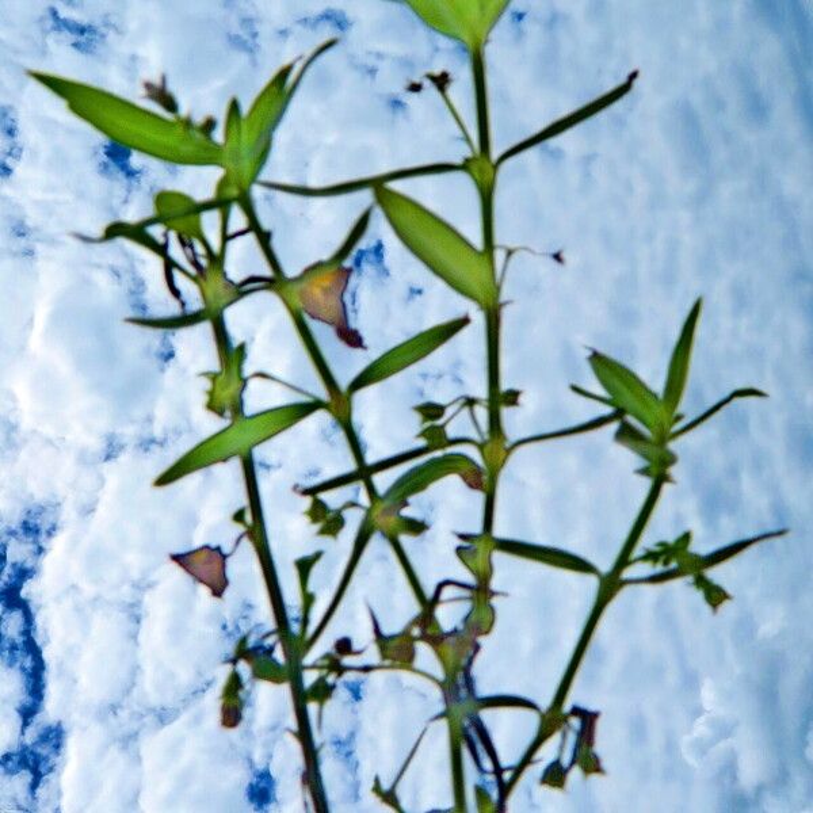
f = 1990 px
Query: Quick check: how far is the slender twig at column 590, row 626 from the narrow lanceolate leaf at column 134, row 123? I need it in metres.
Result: 0.100 m
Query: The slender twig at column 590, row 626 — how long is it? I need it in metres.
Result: 0.052 m
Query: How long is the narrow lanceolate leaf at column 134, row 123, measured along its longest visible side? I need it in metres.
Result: 0.029 m
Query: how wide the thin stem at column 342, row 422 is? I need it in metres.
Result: 0.002 m
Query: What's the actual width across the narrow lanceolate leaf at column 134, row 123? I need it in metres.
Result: 0.006 m
